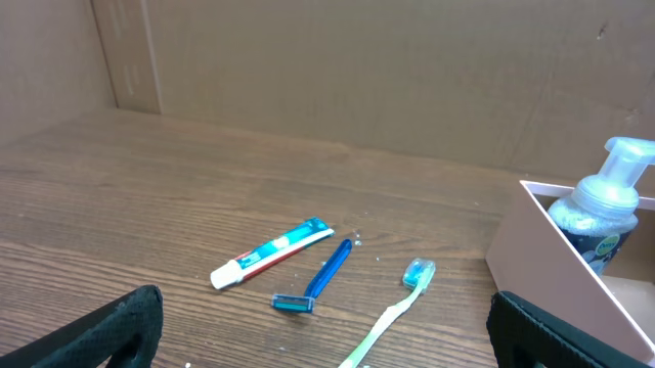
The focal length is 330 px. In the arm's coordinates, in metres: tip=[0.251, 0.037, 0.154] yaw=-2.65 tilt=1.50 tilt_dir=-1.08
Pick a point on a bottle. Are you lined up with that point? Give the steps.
Bottle: pixel (592, 214)
Going straight down, the gripper lands: below the image
Offset right in the image ≈ 0.234 m
Offset up in the image ≈ 0.168 m
Image right, in the arm's axes = (cos(yaw), sin(yaw)) = (cos(-2.65), sin(-2.65)) = (-0.882, -0.472)
Image up, in the arm's axes = (-sin(yaw), cos(yaw)) = (0.472, -0.882)
Move = offset right × image right + offset up × image up = 0.234 × (-0.882, -0.472) + 0.168 × (0.472, -0.882) = (-0.127, -0.259) m
Goal = tip + move = (0.251, 0.037) + (-0.127, -0.259) = (0.124, -0.222) m
Distance to move = √((-0.127)² + (-0.259)²) = 0.288 m
Lined up (within 0.02 m)? 0.288 ≥ 0.02, so no
